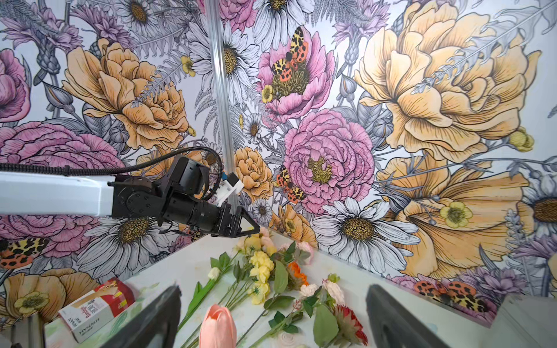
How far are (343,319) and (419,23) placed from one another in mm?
654

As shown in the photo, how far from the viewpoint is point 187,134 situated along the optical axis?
794 mm

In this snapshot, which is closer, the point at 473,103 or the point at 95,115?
the point at 473,103

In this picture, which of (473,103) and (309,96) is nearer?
(473,103)

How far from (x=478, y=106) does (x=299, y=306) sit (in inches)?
23.61

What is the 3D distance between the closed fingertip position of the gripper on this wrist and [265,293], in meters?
0.519

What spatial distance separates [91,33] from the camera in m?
0.533

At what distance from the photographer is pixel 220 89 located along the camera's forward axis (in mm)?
859

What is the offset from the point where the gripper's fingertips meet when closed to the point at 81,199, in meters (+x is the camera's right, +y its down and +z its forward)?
(-0.287, -0.026, 0.195)

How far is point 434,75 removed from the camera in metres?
0.449

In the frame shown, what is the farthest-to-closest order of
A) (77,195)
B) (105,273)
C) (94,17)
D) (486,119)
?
(105,273) > (94,17) > (486,119) > (77,195)

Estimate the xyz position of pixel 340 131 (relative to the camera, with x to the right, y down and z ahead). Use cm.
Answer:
(21.3, -14.9, 61.8)

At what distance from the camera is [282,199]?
0.848 m

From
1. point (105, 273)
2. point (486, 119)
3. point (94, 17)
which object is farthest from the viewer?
point (105, 273)

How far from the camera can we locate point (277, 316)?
504 mm

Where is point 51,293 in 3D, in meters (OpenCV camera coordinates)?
(-0.627, 0.293, 0.548)

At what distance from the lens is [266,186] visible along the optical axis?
89.1 centimetres

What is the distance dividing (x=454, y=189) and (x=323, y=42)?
0.513 meters

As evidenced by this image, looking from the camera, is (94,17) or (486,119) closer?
(486,119)

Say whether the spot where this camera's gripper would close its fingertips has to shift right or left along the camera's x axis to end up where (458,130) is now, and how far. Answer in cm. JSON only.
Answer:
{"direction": "right", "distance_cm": 42.6}

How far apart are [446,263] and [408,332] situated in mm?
654

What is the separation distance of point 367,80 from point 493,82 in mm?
244

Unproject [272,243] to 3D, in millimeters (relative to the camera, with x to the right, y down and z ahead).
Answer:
(-4, 213, 722)

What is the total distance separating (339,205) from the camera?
2.252 ft

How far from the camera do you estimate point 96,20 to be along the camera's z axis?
1.758ft

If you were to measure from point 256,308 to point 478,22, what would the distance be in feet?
2.557

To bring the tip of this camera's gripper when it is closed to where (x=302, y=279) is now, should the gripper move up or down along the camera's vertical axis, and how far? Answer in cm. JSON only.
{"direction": "down", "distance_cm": 21.1}
